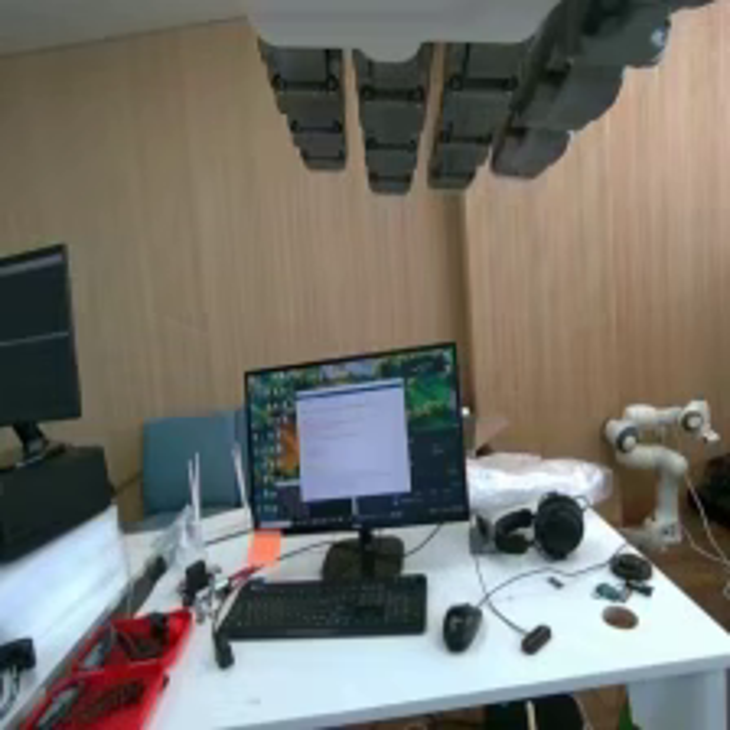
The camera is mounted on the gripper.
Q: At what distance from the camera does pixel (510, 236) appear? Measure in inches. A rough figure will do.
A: 104 in.
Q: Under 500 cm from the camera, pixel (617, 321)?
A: Yes.
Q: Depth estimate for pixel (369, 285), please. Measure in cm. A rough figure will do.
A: 283 cm.
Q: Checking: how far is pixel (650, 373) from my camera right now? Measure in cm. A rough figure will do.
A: 277 cm.
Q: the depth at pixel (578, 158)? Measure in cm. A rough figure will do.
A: 264 cm.
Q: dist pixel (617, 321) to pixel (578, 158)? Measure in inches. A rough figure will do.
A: 31 in.
